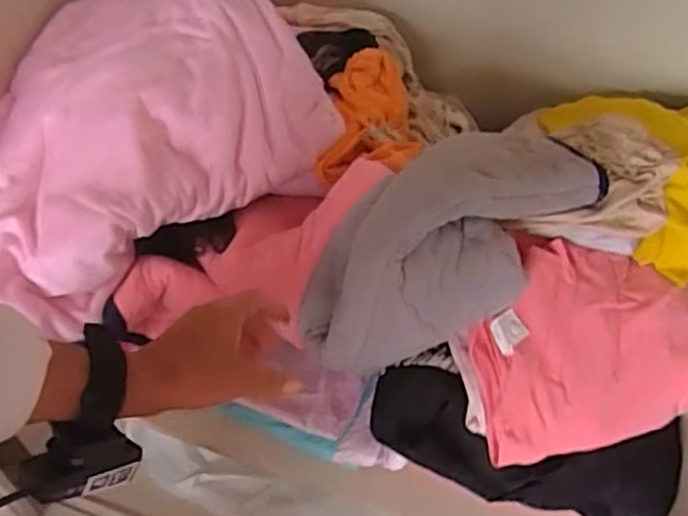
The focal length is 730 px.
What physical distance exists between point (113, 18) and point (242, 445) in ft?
1.658

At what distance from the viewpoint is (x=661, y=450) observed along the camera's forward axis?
2.279 ft

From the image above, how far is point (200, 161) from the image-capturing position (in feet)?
2.410

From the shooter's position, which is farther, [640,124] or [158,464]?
[158,464]

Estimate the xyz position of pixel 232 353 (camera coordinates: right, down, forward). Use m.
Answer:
(-0.077, 0.066, 0.501)

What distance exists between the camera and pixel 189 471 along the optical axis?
121.5 cm

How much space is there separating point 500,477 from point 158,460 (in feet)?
2.352

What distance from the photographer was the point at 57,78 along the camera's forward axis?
772mm

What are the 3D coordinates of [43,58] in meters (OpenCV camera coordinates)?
(-0.334, -0.221, 0.802)

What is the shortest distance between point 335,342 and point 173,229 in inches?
8.63

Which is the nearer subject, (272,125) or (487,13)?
(272,125)

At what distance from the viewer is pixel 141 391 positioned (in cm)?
46.5

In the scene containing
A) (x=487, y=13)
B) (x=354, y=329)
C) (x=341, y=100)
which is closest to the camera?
(x=354, y=329)

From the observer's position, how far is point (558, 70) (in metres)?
0.973

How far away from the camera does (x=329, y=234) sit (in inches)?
25.99

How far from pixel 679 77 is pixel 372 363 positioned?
0.538 m

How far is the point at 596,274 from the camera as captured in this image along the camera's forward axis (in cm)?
72.4

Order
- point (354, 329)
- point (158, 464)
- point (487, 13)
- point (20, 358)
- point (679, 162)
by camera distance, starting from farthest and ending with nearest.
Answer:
point (158, 464) > point (487, 13) > point (679, 162) > point (354, 329) > point (20, 358)

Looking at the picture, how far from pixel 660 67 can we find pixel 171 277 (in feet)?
2.090

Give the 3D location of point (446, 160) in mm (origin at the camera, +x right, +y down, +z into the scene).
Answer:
(95, -90, 675)

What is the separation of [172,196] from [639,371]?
0.470 metres

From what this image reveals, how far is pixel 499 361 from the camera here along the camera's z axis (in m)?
0.684

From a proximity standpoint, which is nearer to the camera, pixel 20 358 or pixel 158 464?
pixel 20 358
